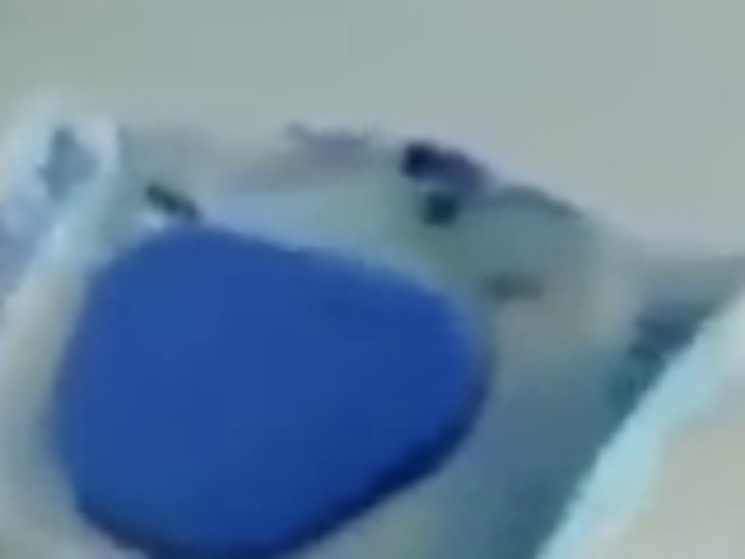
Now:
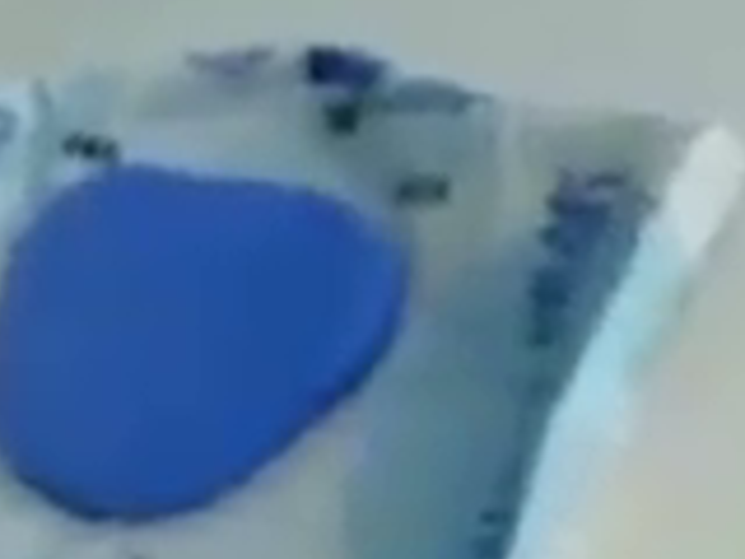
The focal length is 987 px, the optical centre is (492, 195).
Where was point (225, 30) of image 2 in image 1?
[313, 97]
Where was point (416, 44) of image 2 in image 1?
[506, 138]
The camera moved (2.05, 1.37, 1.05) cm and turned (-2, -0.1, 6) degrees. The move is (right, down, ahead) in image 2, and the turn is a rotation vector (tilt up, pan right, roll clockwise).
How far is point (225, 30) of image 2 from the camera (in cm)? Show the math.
Same point in image 1: (313, 97)
Lens distortion: too large to triangulate
Estimated depth ~ 25.9 cm
